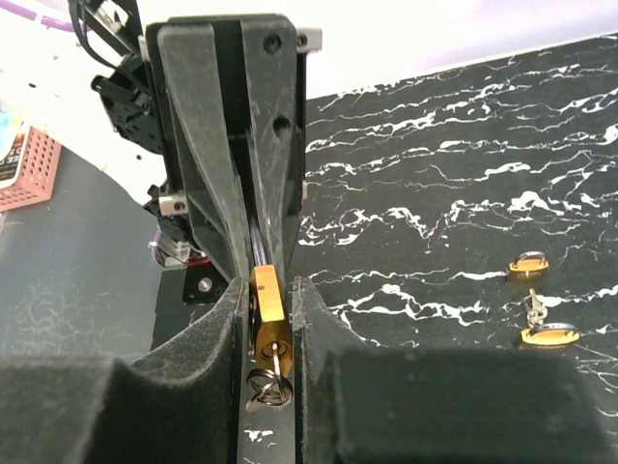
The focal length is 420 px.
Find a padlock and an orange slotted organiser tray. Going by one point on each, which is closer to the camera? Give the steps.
Padlock: at (529, 266), depth ~ 42.8 cm
Orange slotted organiser tray: at (32, 188), depth ~ 74.0 cm
Compare the depths: 42.8 < 74.0
Closer: padlock
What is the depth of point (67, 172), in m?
0.80
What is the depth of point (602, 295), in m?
0.42
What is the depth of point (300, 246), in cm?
55.8
